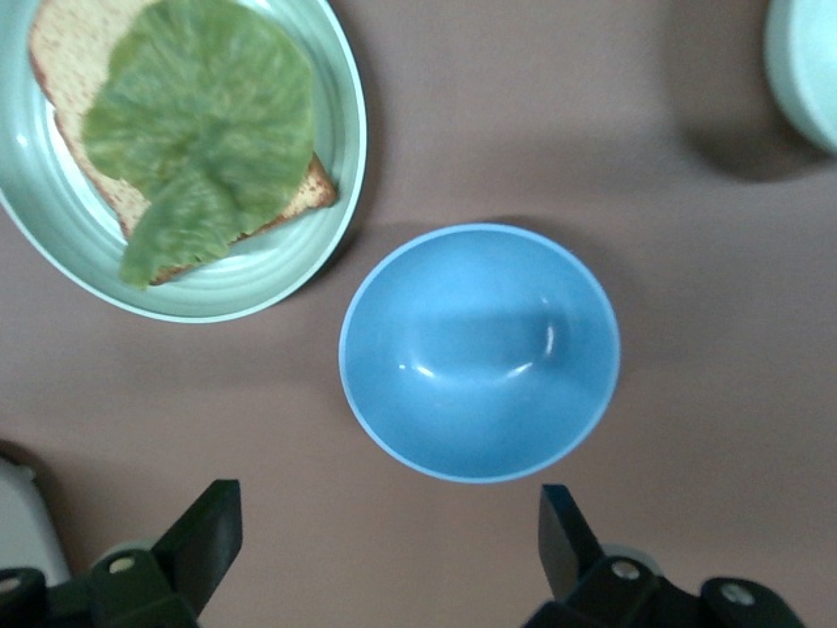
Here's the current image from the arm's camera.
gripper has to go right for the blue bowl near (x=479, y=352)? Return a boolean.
True

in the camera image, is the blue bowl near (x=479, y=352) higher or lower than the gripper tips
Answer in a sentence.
The blue bowl near (x=479, y=352) is higher in the camera image.

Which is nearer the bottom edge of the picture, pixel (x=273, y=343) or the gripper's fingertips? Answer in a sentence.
The gripper's fingertips are closer to the bottom edge than pixel (x=273, y=343).

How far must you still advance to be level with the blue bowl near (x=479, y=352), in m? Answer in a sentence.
In the gripper's forward direction, the gap from the tips to the blue bowl near (x=479, y=352) measures 0.131 m.

